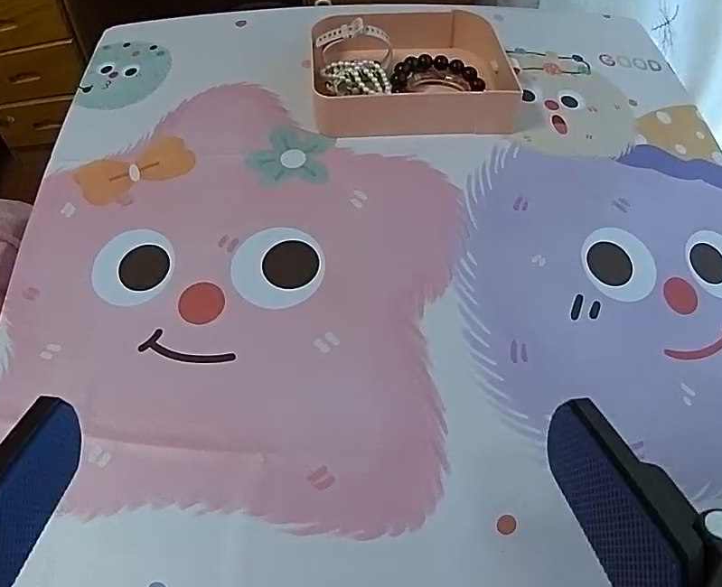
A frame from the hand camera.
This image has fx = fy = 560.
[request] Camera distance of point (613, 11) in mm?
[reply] 620
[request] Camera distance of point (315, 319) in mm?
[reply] 383
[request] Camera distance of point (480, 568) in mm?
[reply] 302
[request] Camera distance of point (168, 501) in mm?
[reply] 317
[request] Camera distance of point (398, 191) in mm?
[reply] 439
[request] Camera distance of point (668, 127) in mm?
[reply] 489
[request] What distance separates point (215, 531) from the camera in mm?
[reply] 309
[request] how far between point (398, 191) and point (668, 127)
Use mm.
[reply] 302
